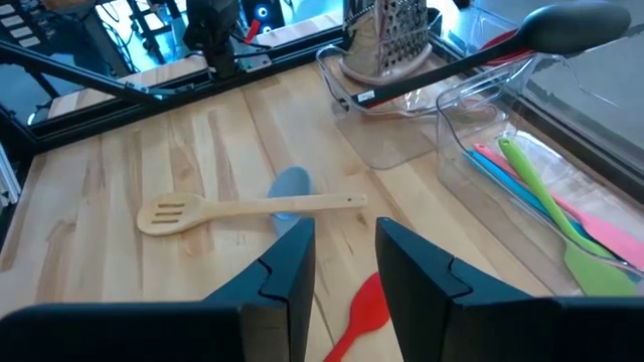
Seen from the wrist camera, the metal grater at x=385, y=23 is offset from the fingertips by 83 mm right.
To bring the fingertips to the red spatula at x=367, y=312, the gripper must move 35 mm right, 172 mm down and 150 mm forward.
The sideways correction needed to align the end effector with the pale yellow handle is 40 mm left.
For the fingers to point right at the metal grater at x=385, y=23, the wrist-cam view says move up.
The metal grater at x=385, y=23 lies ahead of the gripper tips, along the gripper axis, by 420 mm.
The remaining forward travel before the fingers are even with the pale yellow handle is 247 mm.
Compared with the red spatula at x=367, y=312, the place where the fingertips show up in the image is higher.
